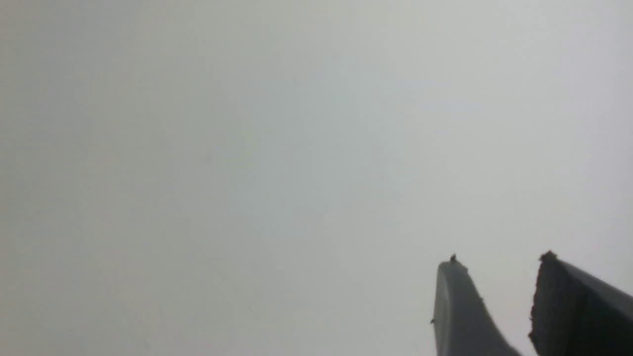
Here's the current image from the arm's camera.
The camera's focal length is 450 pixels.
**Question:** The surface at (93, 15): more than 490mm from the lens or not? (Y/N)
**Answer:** N.

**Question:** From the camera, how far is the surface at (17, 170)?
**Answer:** 327mm.

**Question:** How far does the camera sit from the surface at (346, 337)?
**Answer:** 374mm.

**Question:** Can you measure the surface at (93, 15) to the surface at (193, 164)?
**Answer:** 128mm.

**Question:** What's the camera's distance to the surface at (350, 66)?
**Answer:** 358mm.

